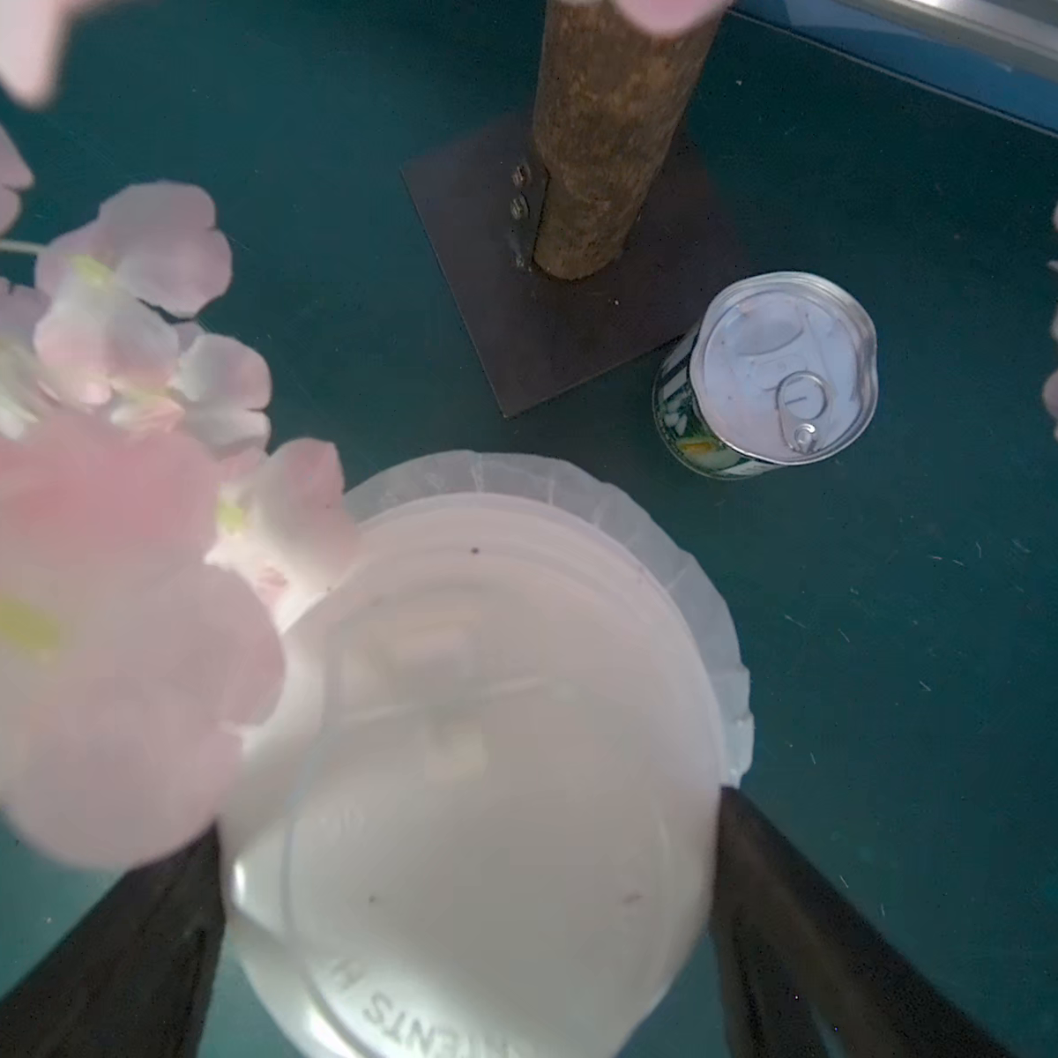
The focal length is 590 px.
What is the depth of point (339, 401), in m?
0.32
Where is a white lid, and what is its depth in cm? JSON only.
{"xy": [467, 824], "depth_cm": 8.6}
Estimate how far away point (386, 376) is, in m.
0.32
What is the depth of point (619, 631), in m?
0.09
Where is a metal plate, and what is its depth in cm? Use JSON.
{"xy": [555, 332], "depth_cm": 31.1}
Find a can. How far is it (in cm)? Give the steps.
Position in the image: (767, 380)
Endpoints: (743, 280), (784, 465)
Size in pixels = sqrt((784 - 743)**2 + (465 - 280)**2) = 189 px
True size ~ 7.3 cm
Depth = focal length * true size / size in pixels = 590 * 7.3 / 189 = 22.8 cm
